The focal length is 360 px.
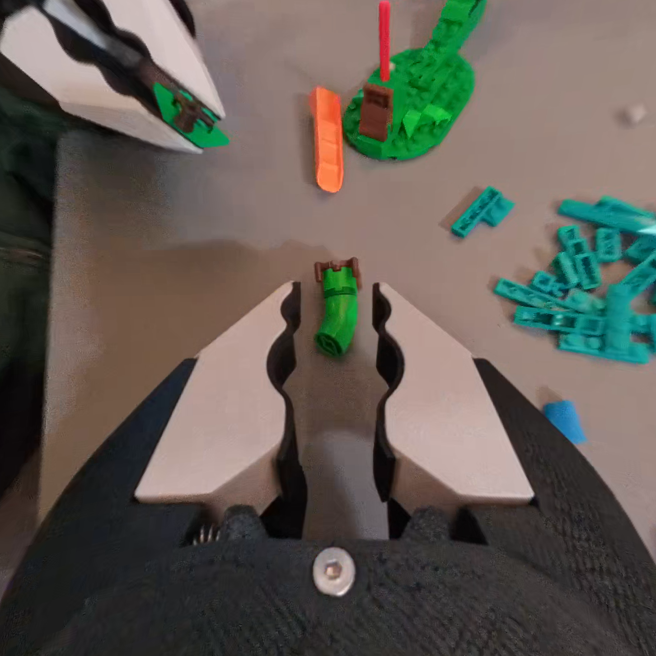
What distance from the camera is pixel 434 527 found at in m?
0.059

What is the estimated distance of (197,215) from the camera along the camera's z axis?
21.7 cm

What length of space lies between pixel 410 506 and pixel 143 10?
19.2cm

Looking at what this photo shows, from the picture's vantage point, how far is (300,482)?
0.155m

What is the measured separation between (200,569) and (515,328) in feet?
0.501

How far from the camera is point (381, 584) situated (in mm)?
50

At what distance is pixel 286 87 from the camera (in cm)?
24.3

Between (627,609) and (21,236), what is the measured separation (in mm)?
332

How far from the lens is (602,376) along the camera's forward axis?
0.147 meters

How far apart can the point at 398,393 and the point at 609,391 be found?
0.116 metres

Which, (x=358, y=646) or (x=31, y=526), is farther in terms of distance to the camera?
(x=31, y=526)

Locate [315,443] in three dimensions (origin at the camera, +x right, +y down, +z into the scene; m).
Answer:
(-0.005, 0.050, 0.159)

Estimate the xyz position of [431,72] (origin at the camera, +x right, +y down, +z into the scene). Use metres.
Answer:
(0.061, -0.151, 0.210)

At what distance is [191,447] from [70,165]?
0.269 meters

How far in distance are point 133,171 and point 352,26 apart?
185 mm

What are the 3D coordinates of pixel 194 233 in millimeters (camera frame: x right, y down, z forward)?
(-77, -55, 212)

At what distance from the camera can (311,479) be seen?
0.155 m

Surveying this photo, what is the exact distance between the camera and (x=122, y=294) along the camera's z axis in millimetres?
206

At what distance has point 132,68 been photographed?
189mm
